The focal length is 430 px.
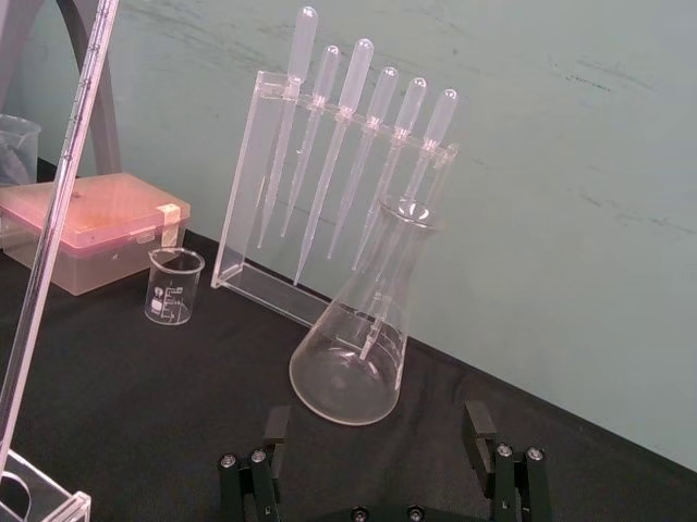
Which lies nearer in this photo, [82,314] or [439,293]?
[82,314]

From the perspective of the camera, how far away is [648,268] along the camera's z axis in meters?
0.569

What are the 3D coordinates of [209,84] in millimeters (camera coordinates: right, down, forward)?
(-234, -301, 696)

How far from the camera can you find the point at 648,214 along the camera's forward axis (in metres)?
0.548

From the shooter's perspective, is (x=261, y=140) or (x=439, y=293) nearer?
(x=261, y=140)

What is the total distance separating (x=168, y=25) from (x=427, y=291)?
60.0 centimetres

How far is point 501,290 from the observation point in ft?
2.121

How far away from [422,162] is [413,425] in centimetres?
19.8

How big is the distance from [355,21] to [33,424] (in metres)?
0.587

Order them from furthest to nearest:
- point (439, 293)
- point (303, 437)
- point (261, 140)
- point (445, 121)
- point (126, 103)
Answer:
point (126, 103), point (439, 293), point (261, 140), point (445, 121), point (303, 437)

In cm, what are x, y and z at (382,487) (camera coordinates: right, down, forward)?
(1.9, 13.7, 26.6)

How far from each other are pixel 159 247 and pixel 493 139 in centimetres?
44.3

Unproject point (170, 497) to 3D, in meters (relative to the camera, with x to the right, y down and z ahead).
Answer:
(-0.094, 0.119, 0.220)

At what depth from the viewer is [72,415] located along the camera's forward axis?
0.791ft

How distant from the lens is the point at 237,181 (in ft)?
1.155

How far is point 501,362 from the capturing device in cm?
68.5

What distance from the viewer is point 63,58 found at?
781mm

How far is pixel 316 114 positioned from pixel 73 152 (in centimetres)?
22.1

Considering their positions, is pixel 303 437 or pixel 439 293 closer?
pixel 303 437

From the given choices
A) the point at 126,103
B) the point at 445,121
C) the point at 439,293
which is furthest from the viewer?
the point at 126,103

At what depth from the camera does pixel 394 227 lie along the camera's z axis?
10.22 inches

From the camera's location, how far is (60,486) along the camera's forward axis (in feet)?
0.664

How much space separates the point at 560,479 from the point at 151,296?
33.7cm
